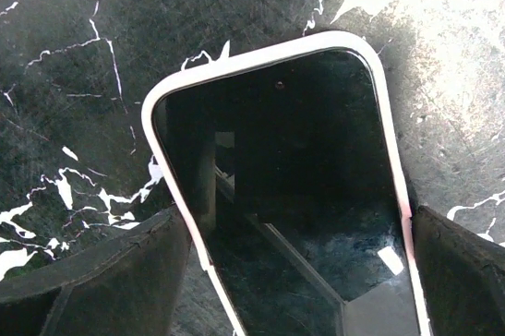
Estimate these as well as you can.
Input: Tell me the sideways distance I'd have to cover to line up with the phone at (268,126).
Output: left 1.0 cm
Input: Tell me the distance from the viewpoint to the phone.
A. 18.8 cm B. 13.3 cm
Output: B.
